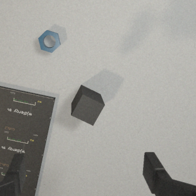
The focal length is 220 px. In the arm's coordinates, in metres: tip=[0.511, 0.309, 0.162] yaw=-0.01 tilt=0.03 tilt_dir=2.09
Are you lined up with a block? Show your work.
Block: at (87, 105)
Going straight down, the gripper lands at: (80, 113)
Offset right in the picture ≈ 0.009 m
Offset up in the picture ≈ 0.011 m
Picture right, in the arm's axes = (cos(yaw), sin(yaw)) = (cos(-0.01), sin(-0.01)) = (1.000, -0.010)
Picture up, in the arm's axes = (-sin(yaw), cos(yaw)) = (0.010, 1.000)
Move = offset right × picture right + offset up × picture up = 0.009 × (1.000, -0.010) + 0.011 × (0.010, 1.000) = (0.009, 0.011) m
Goal = tip + move = (0.511, 0.309) + (0.009, 0.011) = (0.520, 0.320) m
Length of the move = √(0.009² + 0.011²) = 0.014 m
Lined up (within 0.02 m)? 0.014 < 0.02, so yes
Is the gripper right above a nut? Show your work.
Nut: at (43, 45)
Going straight down, the gripper lands at: (80, 113)
Offset right in the picture ≈ -0.045 m
Offset up in the picture ≈ 0.082 m
Picture right, in the arm's axes = (cos(yaw), sin(yaw)) = (cos(-0.01), sin(-0.01)) = (1.000, -0.010)
Picture up, in the arm's axes = (-sin(yaw), cos(yaw)) = (0.010, 1.000)
Move = offset right × picture right + offset up × picture up = -0.045 × (1.000, -0.010) + 0.082 × (0.010, 1.000) = (-0.044, 0.082) m
Goal = tip + move = (0.511, 0.309) + (-0.044, 0.082) = (0.467, 0.391) m
Length of the move = √((-0.044)² + 0.082²) = 0.093 m
Lined up (within 0.02 m)? 0.093 ≥ 0.02, so no
